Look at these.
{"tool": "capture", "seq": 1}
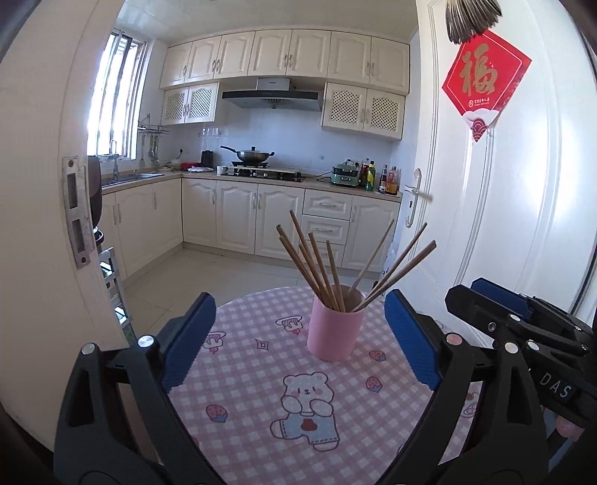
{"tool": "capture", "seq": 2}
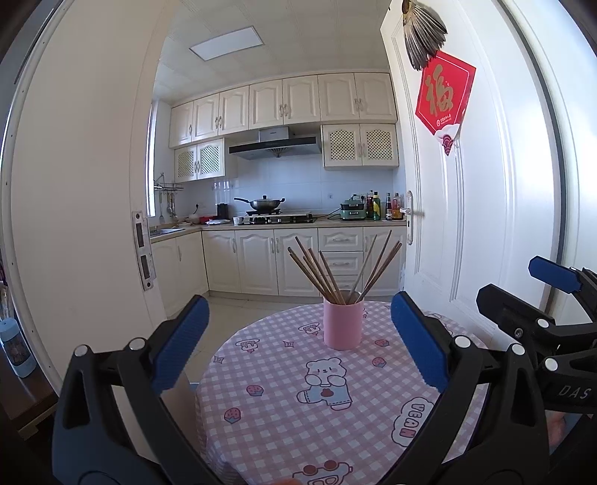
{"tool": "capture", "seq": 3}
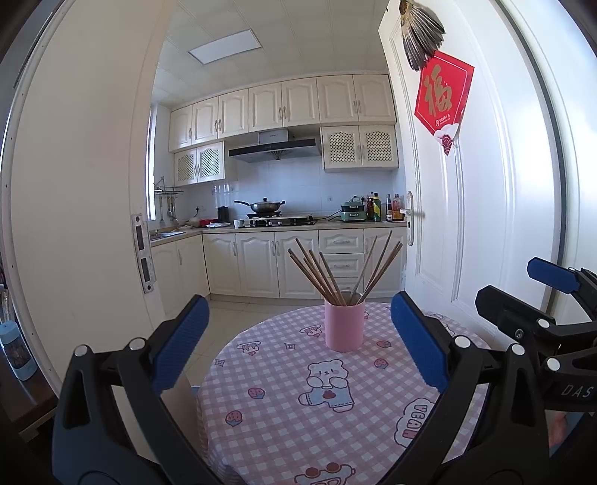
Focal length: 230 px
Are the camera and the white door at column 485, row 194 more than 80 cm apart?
No.
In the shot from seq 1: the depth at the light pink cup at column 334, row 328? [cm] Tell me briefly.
Looks like 30.3 cm.
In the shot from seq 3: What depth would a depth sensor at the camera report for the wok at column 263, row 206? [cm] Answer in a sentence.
I'd estimate 230.8 cm.
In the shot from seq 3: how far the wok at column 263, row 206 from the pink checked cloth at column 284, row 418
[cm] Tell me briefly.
Close to 215.1 cm.
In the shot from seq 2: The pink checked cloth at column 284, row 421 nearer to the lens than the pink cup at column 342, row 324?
Yes.
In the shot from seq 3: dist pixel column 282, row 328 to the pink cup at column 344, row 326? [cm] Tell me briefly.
Around 17.8 cm, point to point.
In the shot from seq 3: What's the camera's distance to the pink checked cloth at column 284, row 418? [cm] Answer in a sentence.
It's roughly 24.8 cm from the lens.
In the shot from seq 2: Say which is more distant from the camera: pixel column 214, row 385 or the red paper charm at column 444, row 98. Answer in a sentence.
That would be the red paper charm at column 444, row 98.
